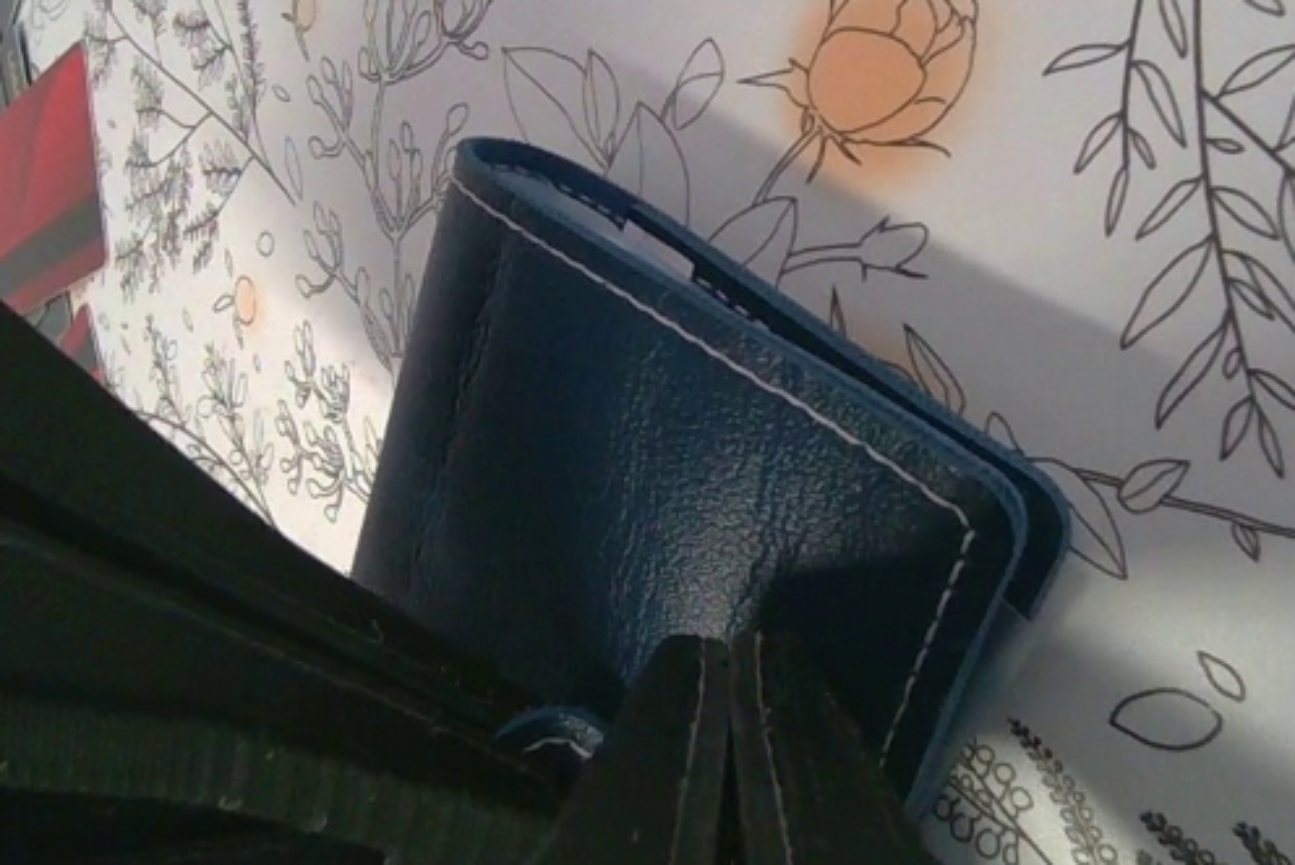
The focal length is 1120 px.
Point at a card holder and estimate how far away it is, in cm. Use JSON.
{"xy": [661, 474], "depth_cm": 10.0}
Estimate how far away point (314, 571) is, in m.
0.10
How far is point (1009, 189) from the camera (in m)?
0.09
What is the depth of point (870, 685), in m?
0.09
